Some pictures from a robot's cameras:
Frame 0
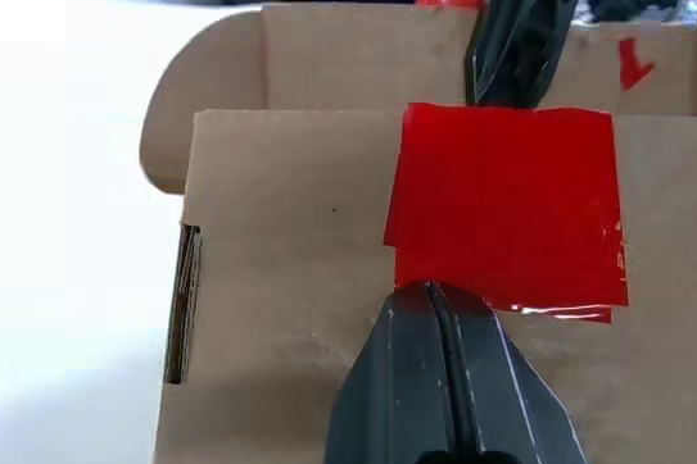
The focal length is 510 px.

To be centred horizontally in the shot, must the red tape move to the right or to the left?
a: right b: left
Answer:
b
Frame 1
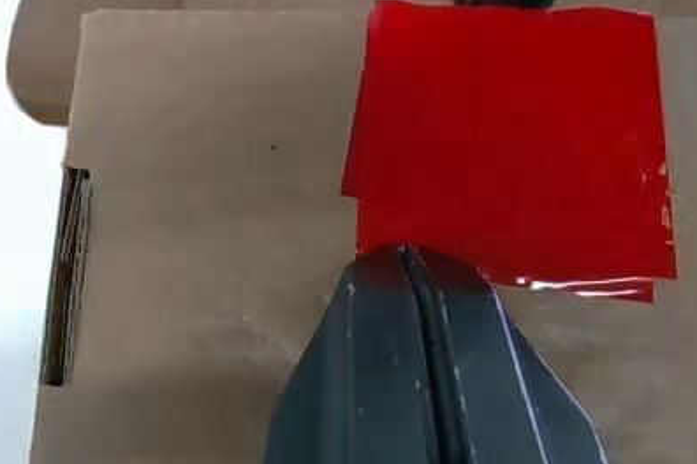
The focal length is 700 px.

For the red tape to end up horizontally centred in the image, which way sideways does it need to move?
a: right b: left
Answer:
b
